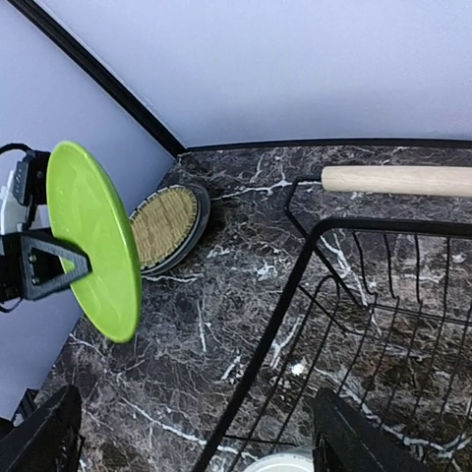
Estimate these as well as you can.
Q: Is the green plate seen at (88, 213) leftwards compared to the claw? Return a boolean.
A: True
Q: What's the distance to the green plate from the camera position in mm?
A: 241
